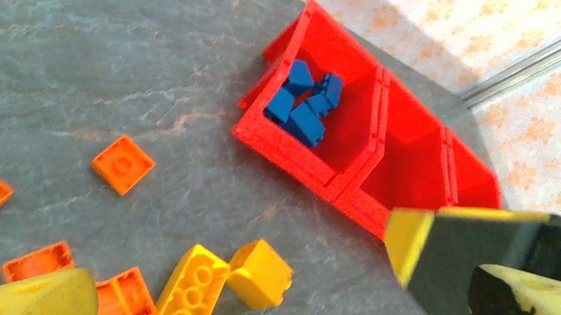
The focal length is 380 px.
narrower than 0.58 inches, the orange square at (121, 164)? no
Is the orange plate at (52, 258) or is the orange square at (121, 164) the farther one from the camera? orange square
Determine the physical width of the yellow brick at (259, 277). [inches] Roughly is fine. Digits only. 2
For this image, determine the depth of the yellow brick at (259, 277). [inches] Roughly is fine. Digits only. 11
